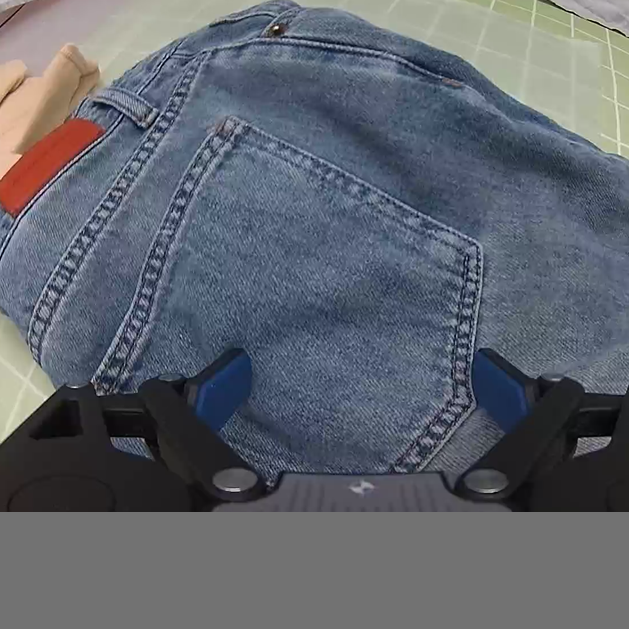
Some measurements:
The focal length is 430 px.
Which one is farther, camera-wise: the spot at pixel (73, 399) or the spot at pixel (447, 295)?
the spot at pixel (447, 295)
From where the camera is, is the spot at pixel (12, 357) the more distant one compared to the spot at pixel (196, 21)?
no
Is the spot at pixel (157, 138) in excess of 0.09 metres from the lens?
yes
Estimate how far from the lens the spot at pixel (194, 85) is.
roughly 0.189 metres
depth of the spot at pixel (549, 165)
roughly 0.168 metres
